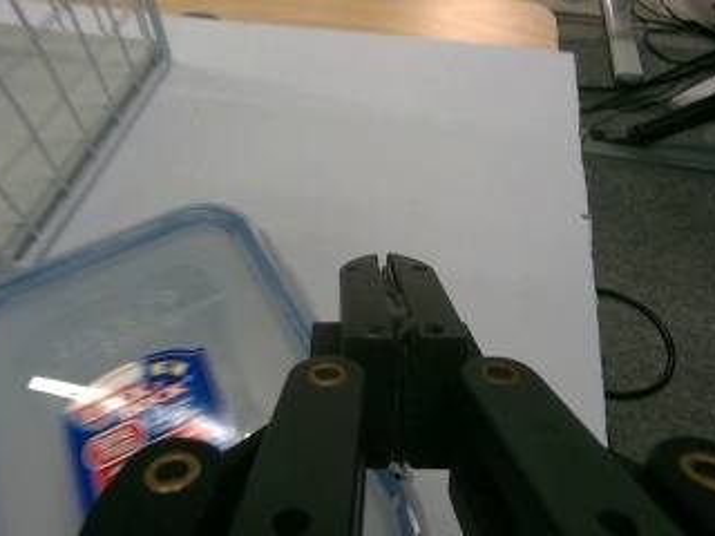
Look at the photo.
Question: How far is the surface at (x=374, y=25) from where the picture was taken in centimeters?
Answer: about 31.8 centimeters

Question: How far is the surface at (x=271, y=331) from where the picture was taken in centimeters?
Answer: about 18.0 centimeters

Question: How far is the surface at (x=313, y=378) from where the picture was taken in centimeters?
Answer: about 7.1 centimeters

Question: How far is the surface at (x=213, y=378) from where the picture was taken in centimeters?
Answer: about 16.9 centimeters

